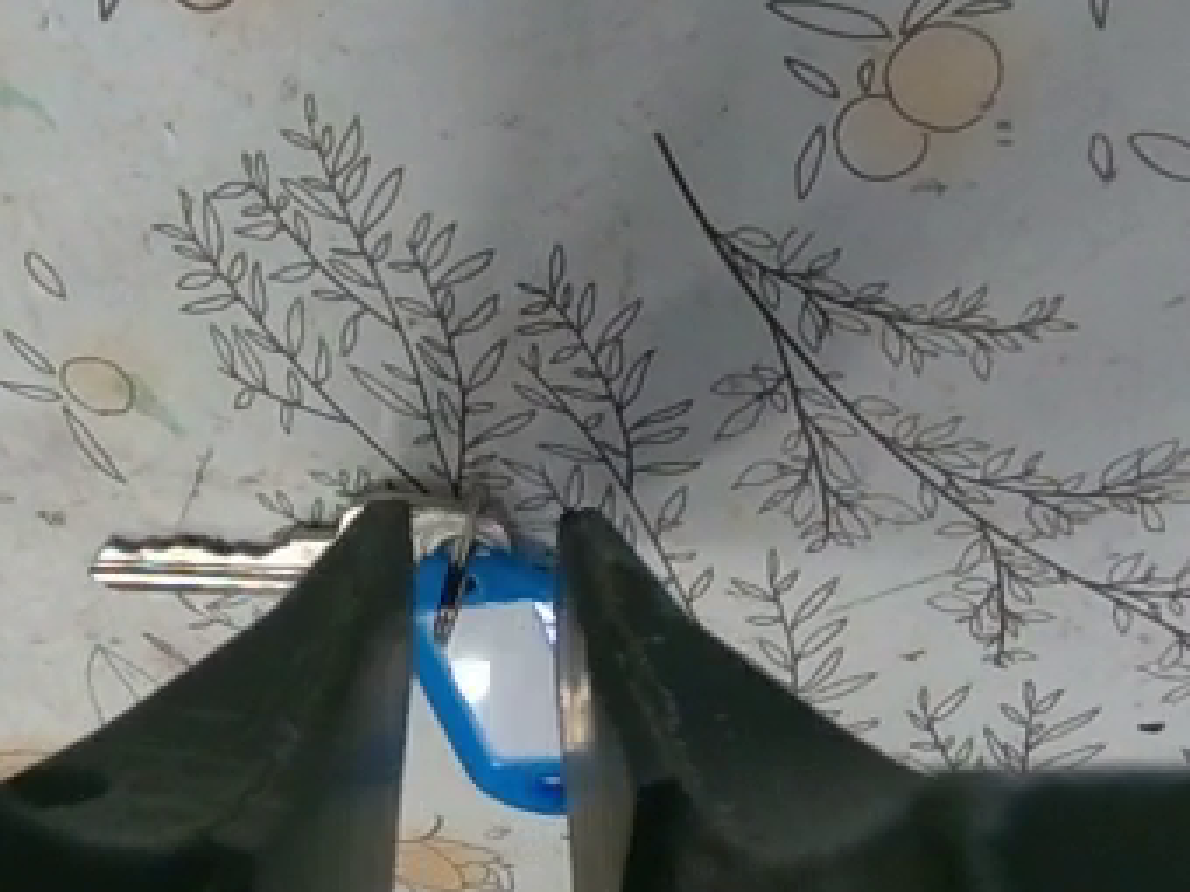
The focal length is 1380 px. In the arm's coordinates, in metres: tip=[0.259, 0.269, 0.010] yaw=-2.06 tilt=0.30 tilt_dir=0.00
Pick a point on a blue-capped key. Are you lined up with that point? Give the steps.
Blue-capped key: pixel (498, 694)
Spot straight below the gripper: (488, 508)
Error right in the image ≈ 0.001 m
Error up in the image ≈ -0.028 m
Image right, in the arm's axes = (cos(yaw), sin(yaw)) = (cos(-2.06), sin(-2.06)) = (-0.470, -0.883)
Image up, in the arm's axes = (-sin(yaw), cos(yaw)) = (0.883, -0.470)
Move = error right × image right + error up × image up = 0.001 × (-0.470, -0.883) + (-0.028) × (0.883, -0.470) = (-0.025, 0.012) m
Target = tip + move = (0.259, 0.269) + (-0.025, 0.012) = (0.234, 0.281) m
Length of the move = √((-0.025)² + 0.012²) = 0.028 m
Lined up (within 0.02 m)? 0.028 ≥ 0.02, so no
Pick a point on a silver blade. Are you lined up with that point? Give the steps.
Silver blade: pixel (197, 557)
Spot straight below the gripper: (488, 508)
Error right in the image ≈ -0.035 m
Error up in the image ≈ -0.012 m
Image right, in the arm's axes = (cos(yaw), sin(yaw)) = (cos(-2.06), sin(-2.06)) = (-0.470, -0.883)
Image up, in the arm's axes = (-sin(yaw), cos(yaw)) = (0.883, -0.470)
Move = error right × image right + error up × image up = -0.035 × (-0.470, -0.883) + (-0.012) × (0.883, -0.470) = (0.006, 0.037) m
Target = tip + move = (0.259, 0.269) + (0.006, 0.037) = (0.265, 0.306) m
Length of the move = √(0.006² + 0.037²) = 0.037 m
Lined up (within 0.02 m)? 0.037 ≥ 0.02, so no
